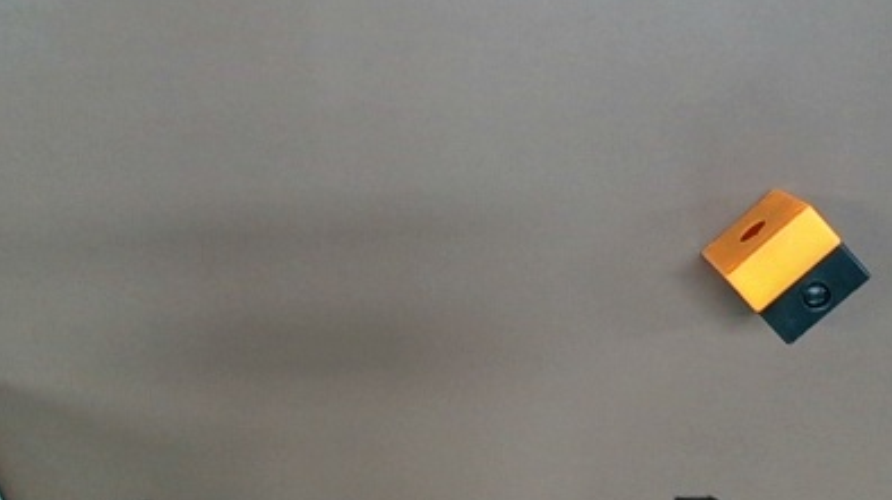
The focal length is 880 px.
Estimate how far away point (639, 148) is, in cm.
63.1
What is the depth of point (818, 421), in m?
0.662
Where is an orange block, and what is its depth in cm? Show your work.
Position in the image: (782, 236)
Opposite edges: (731, 282), (814, 209)
Apparent span = √((814 − 731)² + (282 − 209)²) = 111 px
Physical span ≈ 7.1 cm
Distance from the camera = focal length × physical span ÷ apparent span = 880 × 7.1 ÷ 111 = 56.3 cm
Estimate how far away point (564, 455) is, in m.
0.673
